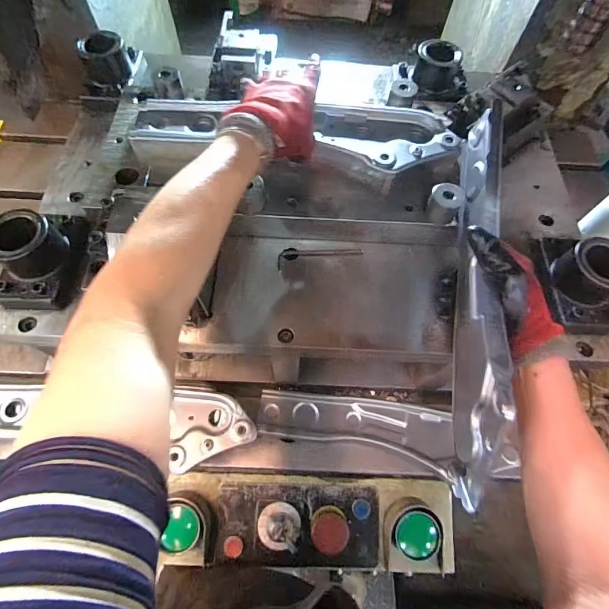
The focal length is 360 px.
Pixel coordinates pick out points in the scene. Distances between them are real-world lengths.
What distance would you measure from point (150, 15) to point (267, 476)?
1.25 metres

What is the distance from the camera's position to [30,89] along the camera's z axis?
0.648 feet

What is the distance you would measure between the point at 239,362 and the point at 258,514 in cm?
24.5

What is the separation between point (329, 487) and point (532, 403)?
36.5 centimetres

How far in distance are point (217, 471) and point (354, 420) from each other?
0.797 feet

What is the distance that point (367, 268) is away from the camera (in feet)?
1.60

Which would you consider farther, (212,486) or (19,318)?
(212,486)

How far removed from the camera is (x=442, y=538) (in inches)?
22.12

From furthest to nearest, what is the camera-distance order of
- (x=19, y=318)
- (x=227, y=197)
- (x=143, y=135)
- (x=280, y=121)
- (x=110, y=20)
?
(x=110, y=20) → (x=143, y=135) → (x=19, y=318) → (x=280, y=121) → (x=227, y=197)

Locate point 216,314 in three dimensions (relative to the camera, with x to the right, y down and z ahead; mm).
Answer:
(-111, 13, 457)

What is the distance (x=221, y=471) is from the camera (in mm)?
599

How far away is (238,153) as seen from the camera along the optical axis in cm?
31.8

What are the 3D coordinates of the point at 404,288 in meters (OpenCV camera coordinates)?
(0.130, -0.021, 0.471)

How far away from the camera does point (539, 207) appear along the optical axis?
0.55m

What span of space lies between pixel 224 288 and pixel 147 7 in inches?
40.20

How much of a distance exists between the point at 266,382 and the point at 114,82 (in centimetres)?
55.4

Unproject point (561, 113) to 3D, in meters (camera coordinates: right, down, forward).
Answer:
(0.670, -0.498, 0.943)

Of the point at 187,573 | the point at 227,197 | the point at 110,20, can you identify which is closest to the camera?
the point at 227,197

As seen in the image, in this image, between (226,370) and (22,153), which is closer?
(226,370)

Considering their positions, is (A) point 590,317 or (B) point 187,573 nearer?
(A) point 590,317

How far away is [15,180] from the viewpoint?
2.807 ft

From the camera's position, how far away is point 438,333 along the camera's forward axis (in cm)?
45.8

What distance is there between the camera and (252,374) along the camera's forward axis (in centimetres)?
63.7
